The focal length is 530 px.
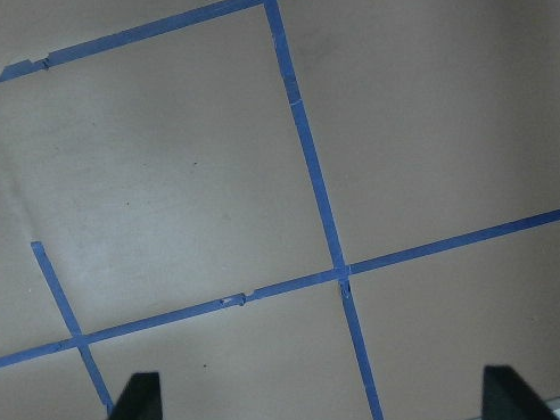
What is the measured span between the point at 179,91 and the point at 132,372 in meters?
0.266

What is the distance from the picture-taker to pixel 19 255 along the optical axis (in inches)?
17.95

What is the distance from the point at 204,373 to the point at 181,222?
152 millimetres

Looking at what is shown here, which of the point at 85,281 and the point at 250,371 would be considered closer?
the point at 85,281

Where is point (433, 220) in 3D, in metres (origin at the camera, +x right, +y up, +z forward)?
(0.132, -0.009, 0.453)

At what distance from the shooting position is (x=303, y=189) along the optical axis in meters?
0.441

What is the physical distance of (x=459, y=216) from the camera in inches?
17.82

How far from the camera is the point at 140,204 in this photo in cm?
44.3

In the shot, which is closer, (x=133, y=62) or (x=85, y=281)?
(x=133, y=62)

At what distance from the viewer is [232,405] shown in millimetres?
513

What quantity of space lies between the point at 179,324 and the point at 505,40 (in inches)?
14.38

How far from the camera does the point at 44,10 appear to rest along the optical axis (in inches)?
15.34

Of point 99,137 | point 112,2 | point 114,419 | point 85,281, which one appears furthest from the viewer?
point 85,281

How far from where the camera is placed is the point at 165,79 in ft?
1.341

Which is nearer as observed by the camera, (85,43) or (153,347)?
(85,43)

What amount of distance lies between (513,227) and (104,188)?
0.351m

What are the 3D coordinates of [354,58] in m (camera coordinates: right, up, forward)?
(0.058, 0.118, 0.406)

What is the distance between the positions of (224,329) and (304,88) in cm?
22.8

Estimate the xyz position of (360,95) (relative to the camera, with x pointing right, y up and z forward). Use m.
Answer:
(0.064, 0.092, 0.416)

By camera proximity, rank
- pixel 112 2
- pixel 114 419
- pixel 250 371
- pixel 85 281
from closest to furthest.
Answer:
pixel 114 419 < pixel 112 2 < pixel 85 281 < pixel 250 371

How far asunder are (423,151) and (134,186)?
0.241 m

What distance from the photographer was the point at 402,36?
40.1cm

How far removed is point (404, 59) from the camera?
1.336 feet
